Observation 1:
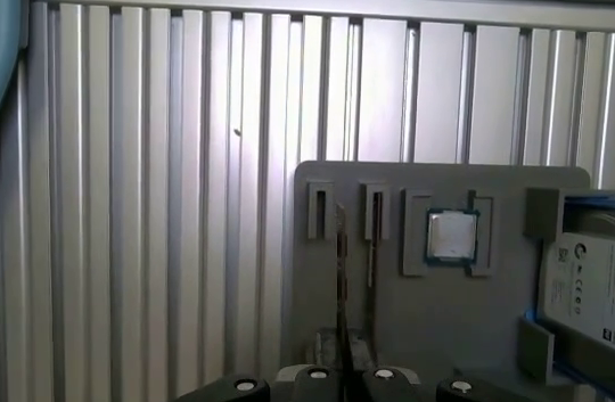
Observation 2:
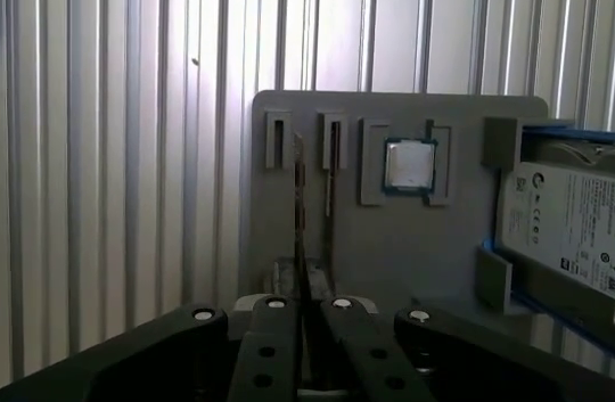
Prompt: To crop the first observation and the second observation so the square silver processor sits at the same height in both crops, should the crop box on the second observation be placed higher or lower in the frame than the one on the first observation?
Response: higher

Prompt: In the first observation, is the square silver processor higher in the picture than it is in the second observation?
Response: no

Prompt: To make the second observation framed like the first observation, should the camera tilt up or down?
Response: up

